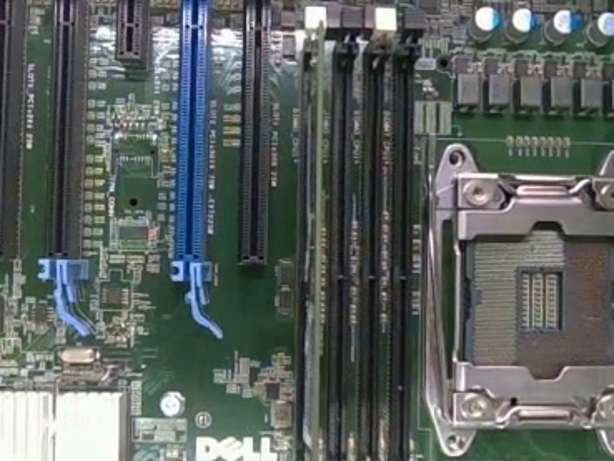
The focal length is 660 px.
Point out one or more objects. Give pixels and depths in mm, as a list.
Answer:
- ram (310, 255): 222 mm
- socket (541, 295): 224 mm

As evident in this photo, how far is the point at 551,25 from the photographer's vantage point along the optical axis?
0.749ft

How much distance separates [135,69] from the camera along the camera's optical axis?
224mm

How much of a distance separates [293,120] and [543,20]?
0.095 m

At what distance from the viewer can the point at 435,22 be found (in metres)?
0.232

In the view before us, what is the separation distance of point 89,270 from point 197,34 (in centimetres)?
8.7

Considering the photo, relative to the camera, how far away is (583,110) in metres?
0.229

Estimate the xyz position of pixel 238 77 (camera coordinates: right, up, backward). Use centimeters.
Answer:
(-2.3, 5.2, -22.6)

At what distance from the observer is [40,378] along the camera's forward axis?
213 mm

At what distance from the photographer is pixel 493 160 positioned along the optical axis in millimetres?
229

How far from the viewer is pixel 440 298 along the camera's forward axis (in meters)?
0.221

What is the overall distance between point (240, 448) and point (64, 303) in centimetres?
7.5

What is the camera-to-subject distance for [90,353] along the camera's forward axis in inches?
8.45

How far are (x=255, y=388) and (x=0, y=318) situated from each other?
0.289ft

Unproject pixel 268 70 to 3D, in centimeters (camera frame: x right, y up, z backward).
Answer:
(-1.3, 5.4, -22.6)
